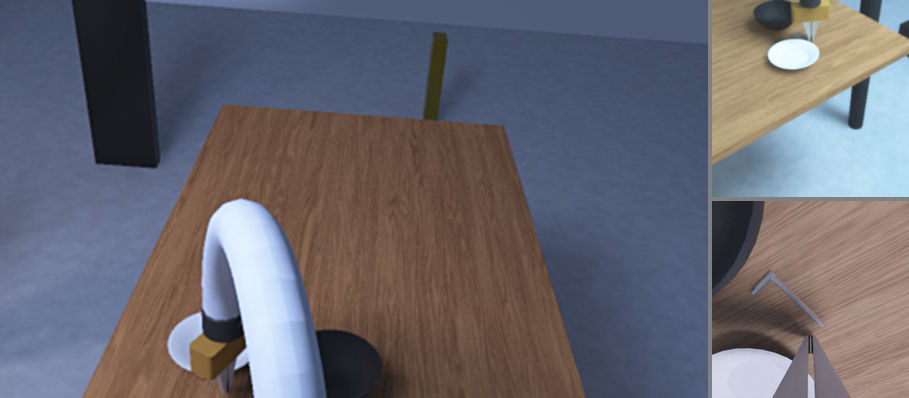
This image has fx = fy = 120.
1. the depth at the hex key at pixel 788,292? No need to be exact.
118 millimetres.
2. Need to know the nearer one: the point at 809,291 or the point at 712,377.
The point at 809,291.
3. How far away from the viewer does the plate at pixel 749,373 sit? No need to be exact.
153 millimetres.
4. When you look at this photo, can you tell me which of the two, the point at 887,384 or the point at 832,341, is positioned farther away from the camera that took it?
The point at 887,384.
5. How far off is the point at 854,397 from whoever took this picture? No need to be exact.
175 millimetres.
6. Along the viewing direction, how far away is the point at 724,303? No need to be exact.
126 millimetres.
